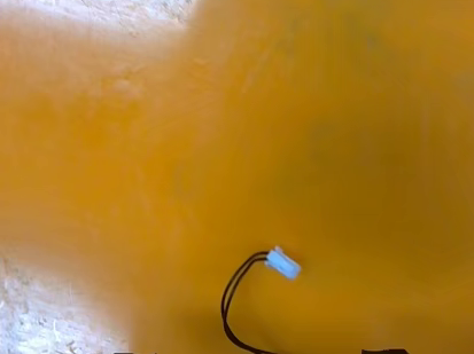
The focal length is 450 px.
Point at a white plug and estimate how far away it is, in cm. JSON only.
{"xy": [281, 264], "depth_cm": 12.3}
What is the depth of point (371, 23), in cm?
11.2
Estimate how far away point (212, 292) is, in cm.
12.6
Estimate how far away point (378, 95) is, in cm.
11.6
